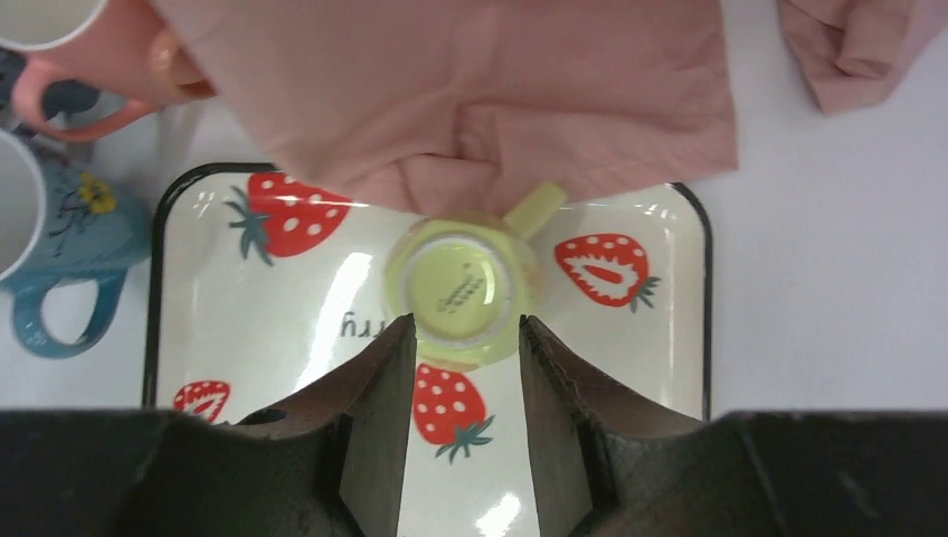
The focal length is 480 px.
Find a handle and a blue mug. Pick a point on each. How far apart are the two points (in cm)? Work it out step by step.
Handle: pixel (40, 344), depth ~ 24.2 cm
Blue mug: pixel (74, 223), depth ~ 24.4 cm
Offset in the image plane ~ 6.3 cm
Depth offset = 24.4 - 24.2 = 0.2 cm
Distance = sqrt(offset in the image plane**2 + depth offset**2) = sqrt(6.3**2 + 0.2**2) = 6.3 cm
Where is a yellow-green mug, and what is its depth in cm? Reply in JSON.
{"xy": [462, 269], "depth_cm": 20.1}
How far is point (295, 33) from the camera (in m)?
0.15
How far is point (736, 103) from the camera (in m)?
0.31
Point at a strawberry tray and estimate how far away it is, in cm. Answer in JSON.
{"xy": [271, 248], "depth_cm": 32.0}
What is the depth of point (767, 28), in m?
0.31
